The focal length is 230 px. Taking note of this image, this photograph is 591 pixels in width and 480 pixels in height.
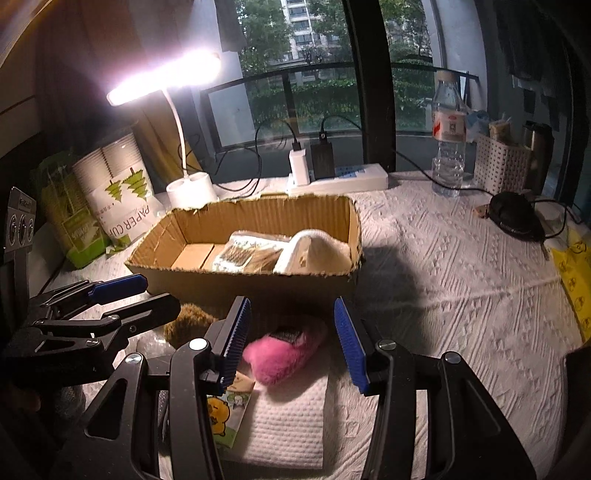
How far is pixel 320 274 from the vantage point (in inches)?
6.37

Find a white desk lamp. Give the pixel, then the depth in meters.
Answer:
(190, 192), 0.396 meters

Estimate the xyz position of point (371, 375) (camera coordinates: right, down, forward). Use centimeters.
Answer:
(2.8, 4.7, 6.6)

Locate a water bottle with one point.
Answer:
[448,140]

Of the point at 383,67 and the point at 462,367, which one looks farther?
the point at 383,67

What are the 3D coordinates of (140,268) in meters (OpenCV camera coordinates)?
(-0.166, 0.029, 0.208)

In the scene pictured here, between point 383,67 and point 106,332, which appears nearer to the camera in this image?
point 106,332

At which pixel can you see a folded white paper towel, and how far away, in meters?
(287, 417), 0.127 meters

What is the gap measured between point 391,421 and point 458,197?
42.1 centimetres

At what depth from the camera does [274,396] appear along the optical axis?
0.477ft

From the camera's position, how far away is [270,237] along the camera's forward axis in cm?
27.5

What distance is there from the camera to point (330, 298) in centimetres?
18.4

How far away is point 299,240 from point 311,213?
0.108 metres

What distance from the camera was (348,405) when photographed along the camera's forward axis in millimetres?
138

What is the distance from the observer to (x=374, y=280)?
0.232m

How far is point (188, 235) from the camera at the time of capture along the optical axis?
0.333 meters

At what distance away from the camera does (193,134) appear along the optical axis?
0.507m

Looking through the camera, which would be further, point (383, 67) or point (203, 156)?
point (203, 156)

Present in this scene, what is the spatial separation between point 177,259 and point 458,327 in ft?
1.210

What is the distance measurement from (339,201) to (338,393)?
7.96 inches
